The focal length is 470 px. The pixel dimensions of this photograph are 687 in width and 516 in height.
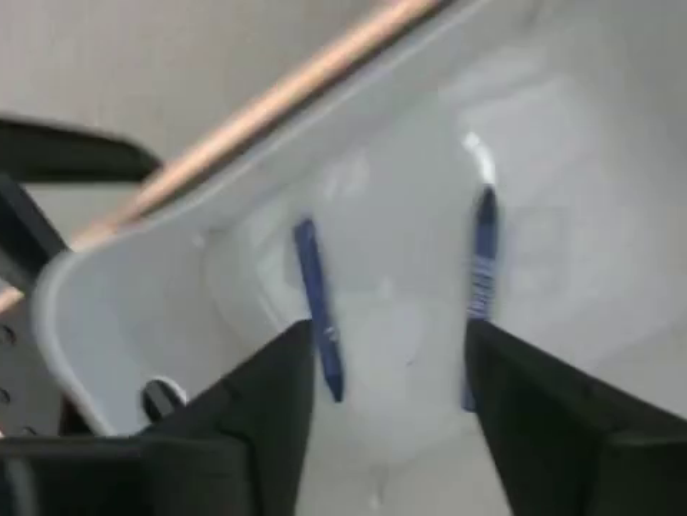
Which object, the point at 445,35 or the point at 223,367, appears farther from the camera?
the point at 223,367

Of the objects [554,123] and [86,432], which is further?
[86,432]

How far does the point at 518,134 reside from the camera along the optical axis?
0.17 meters

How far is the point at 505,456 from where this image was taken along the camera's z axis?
84 millimetres

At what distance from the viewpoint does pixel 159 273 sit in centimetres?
15.1

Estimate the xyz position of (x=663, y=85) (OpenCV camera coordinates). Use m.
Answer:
(0.115, -0.062, 0.164)

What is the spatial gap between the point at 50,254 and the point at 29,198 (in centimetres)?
2.8

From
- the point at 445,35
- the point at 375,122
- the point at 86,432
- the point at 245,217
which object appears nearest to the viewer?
the point at 445,35

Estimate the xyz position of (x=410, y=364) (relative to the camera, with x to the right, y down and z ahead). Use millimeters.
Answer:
(28, 45, 193)

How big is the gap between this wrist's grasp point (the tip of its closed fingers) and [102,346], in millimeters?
82

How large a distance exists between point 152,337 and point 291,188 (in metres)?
0.08

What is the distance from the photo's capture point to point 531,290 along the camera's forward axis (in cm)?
18.1

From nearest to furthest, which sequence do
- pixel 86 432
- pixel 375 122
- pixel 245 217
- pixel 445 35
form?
1. pixel 445 35
2. pixel 375 122
3. pixel 245 217
4. pixel 86 432

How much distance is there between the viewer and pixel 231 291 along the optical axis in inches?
7.75

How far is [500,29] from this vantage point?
149mm

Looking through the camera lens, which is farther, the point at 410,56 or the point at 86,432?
the point at 86,432

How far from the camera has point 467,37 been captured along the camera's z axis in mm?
136

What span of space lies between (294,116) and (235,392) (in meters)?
0.09

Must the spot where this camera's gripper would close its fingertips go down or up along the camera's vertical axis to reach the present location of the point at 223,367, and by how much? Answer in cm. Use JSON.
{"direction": "down", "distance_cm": 2.2}

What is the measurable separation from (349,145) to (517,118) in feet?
0.21

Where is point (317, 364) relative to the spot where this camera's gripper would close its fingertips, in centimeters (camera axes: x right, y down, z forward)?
(-2.3, 2.6, 8.9)

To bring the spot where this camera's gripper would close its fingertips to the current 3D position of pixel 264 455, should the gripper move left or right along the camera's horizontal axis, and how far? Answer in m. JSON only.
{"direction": "left", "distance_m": 0.023}

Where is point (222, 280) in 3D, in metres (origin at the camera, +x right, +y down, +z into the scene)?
(-0.051, 0.009, 0.196)

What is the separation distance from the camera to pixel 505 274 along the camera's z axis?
0.18 meters

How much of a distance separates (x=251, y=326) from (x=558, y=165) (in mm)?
139

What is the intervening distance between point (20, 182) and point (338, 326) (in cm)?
14.3

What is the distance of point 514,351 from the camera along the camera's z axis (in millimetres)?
85
